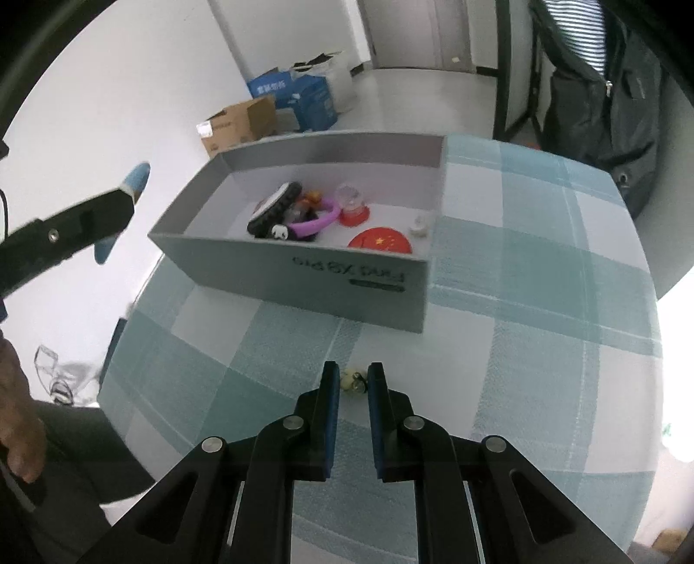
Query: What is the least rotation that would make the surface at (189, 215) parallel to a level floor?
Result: 89°
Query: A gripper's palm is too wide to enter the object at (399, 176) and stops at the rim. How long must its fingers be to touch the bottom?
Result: 6.0cm
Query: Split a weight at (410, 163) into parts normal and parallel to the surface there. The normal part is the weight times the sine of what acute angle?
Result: 4°
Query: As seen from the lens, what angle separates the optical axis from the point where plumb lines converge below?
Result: 35°
